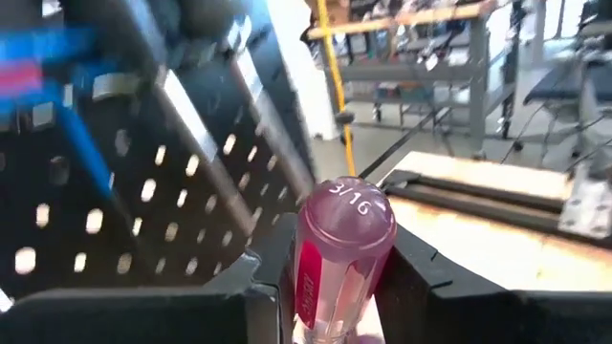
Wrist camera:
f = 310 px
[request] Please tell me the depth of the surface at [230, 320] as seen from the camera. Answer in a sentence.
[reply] The camera is 3.6 cm from the surface at [230, 320].
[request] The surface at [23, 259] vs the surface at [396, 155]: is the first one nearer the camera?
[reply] yes
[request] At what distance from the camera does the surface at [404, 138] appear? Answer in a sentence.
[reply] The depth is 273.0 cm.
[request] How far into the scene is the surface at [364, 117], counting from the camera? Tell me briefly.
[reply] About 326.6 cm.
